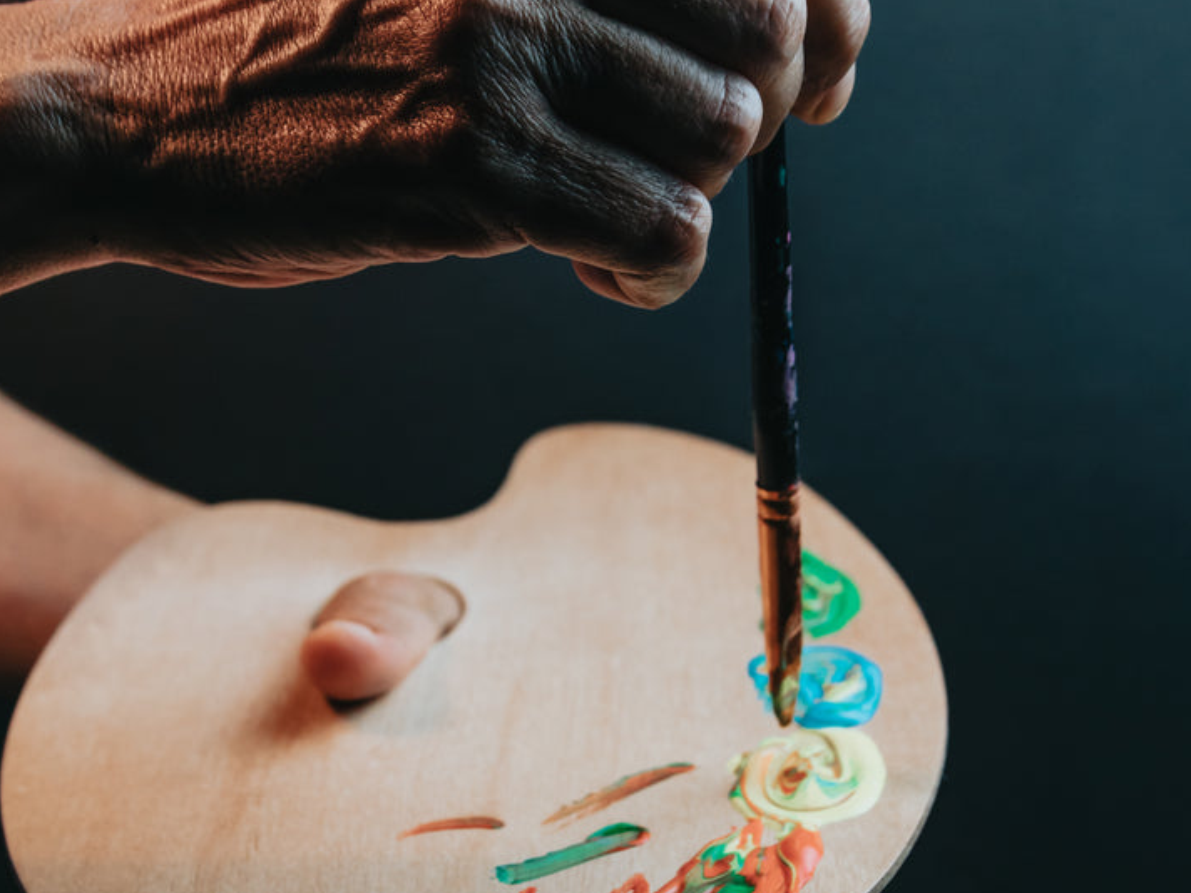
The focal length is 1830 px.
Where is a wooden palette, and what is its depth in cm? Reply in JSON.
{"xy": [492, 721], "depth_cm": 38.3}
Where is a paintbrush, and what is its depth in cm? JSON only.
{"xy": [770, 343], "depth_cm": 34.1}
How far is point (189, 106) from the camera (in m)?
0.309
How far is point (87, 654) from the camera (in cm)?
40.8
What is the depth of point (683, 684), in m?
0.389
